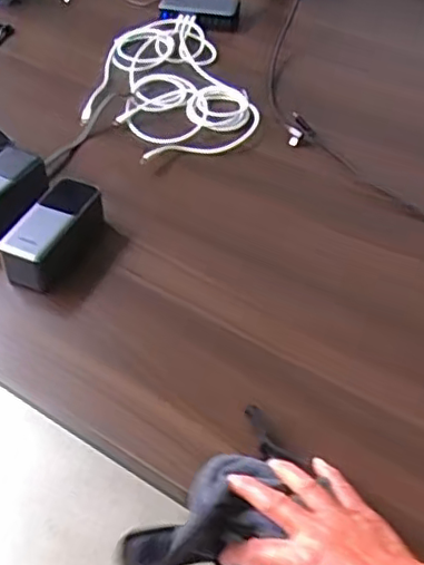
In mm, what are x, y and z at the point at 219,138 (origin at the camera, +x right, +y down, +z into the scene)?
(10, -196, 895)

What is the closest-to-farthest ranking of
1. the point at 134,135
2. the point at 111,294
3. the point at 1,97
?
1. the point at 111,294
2. the point at 134,135
3. the point at 1,97

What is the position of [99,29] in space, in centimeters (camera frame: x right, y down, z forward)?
(-18.8, -42.2, 108.5)

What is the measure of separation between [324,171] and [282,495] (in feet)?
1.501

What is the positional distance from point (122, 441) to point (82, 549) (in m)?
0.763

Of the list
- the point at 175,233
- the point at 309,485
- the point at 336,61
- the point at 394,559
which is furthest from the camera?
the point at 336,61

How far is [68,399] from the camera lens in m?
0.598

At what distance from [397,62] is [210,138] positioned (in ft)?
1.349

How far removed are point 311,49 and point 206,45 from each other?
6.98 inches

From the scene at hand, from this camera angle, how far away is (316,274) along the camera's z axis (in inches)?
28.35

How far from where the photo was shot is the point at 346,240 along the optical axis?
0.761 m

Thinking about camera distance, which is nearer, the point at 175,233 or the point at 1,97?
the point at 175,233

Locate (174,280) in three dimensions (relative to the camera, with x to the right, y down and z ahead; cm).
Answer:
(-4.1, -0.3, 71.1)

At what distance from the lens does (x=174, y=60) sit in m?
1.024

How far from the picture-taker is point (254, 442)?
566 millimetres

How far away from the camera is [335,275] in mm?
718

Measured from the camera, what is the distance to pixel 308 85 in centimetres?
99.2

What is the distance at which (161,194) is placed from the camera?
2.656ft

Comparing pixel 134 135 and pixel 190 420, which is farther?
pixel 134 135

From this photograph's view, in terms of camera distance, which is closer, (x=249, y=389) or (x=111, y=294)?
(x=249, y=389)

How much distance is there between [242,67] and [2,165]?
0.463 m

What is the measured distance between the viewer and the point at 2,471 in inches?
54.61

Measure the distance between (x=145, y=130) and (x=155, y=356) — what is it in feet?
1.264
